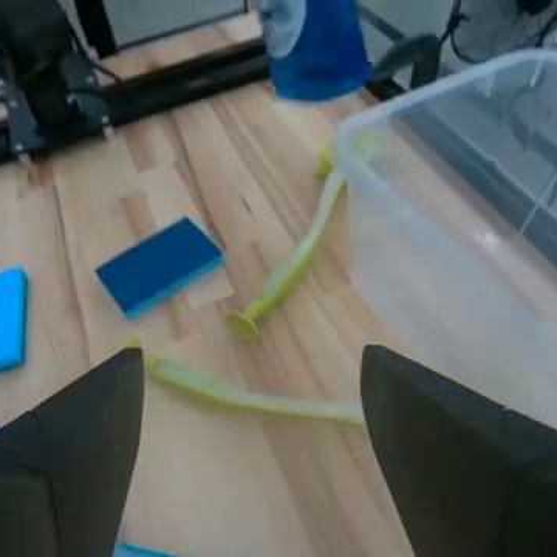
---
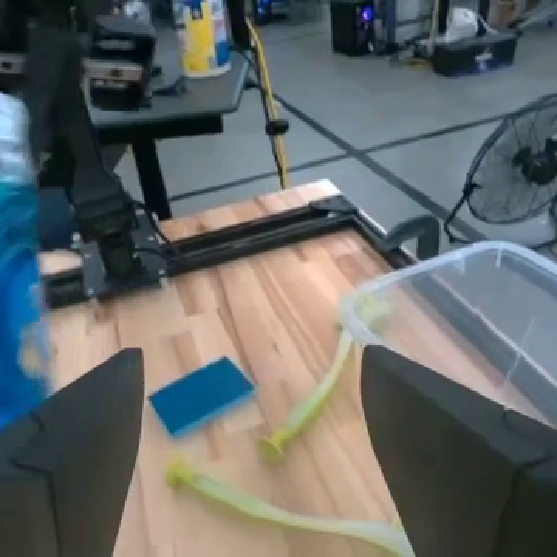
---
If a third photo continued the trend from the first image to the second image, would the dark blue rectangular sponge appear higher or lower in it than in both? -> Lower.
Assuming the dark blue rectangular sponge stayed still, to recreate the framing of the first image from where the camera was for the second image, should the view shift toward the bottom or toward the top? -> Toward the bottom.
